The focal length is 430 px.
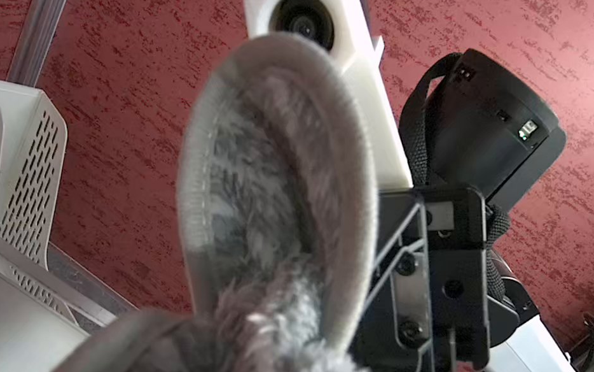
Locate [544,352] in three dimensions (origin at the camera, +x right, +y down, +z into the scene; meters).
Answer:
(0.187, 0.120, 0.329)

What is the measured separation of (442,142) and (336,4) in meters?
0.103

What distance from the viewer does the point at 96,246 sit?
821 millimetres

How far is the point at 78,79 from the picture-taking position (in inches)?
29.40

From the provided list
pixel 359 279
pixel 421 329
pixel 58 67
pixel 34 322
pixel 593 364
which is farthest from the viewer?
pixel 58 67

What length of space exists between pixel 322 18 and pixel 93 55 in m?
0.706

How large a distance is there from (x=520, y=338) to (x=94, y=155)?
2.377 ft

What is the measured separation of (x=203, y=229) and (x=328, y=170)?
32 millimetres

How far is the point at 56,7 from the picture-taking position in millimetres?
708

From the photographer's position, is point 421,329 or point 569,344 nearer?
point 421,329

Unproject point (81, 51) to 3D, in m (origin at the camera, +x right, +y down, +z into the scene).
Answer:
(-0.370, -0.212, 0.734)

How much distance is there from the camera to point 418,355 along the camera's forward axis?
0.450ft

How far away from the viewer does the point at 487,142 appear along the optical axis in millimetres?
215

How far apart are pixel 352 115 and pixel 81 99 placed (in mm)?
786

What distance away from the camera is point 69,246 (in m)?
0.832

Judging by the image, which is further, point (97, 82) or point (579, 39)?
point (97, 82)

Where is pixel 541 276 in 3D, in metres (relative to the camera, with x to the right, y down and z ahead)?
(0.391, 0.141, 0.708)

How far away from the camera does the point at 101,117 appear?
0.757 metres

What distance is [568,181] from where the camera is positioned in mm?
671

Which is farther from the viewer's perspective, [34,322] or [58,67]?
[58,67]

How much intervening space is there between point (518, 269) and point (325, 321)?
0.729m

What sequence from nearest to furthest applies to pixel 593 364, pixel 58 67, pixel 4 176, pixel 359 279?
pixel 359 279, pixel 4 176, pixel 593 364, pixel 58 67

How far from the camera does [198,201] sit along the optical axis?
0.319ft
